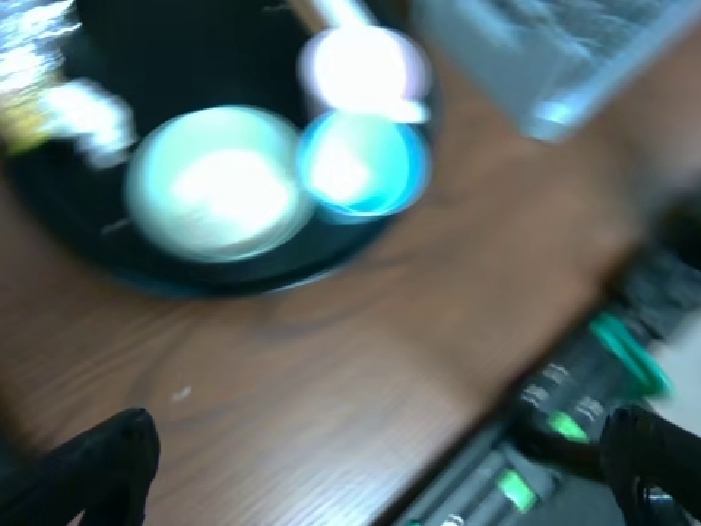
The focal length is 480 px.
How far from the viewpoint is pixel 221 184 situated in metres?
0.381

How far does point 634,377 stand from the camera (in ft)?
1.238

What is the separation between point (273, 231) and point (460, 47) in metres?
0.259

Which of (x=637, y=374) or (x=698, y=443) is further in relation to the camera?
(x=637, y=374)

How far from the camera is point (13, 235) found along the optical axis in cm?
36.5

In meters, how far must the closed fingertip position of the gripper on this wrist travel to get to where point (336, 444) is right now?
0.279

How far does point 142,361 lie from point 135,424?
288mm

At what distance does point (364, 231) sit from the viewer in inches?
15.49

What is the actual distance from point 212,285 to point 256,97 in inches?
6.84

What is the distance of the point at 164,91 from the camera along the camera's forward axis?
0.410 meters

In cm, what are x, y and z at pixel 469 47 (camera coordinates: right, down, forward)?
(11.3, -20.4, 44.1)

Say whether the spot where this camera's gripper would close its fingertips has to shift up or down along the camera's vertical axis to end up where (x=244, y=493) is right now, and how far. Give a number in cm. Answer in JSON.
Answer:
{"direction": "down", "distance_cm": 12.8}

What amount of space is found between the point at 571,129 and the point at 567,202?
8.2 centimetres

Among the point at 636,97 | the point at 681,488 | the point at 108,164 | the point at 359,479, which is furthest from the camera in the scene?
the point at 636,97

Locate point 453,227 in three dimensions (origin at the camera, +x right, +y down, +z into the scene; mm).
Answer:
(92, -32, 416)

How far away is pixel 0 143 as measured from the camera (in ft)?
1.203

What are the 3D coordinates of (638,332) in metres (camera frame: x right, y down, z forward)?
(0.246, 0.059, 0.386)

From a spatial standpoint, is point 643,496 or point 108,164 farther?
point 108,164

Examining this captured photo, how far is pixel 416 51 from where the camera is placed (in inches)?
17.87

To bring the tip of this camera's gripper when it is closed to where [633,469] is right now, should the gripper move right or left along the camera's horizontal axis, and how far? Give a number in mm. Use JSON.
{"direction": "right", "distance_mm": 46}

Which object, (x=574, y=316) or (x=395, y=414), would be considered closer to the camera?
(x=395, y=414)

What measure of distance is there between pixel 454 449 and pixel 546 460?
0.242 feet

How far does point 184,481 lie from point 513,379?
261mm

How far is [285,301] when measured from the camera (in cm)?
37.8

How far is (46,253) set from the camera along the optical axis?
1.196 ft

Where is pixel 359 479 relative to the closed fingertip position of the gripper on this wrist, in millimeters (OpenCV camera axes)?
(2, 127, 255)

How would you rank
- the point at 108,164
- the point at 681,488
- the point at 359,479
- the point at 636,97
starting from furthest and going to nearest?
the point at 636,97 → the point at 108,164 → the point at 359,479 → the point at 681,488
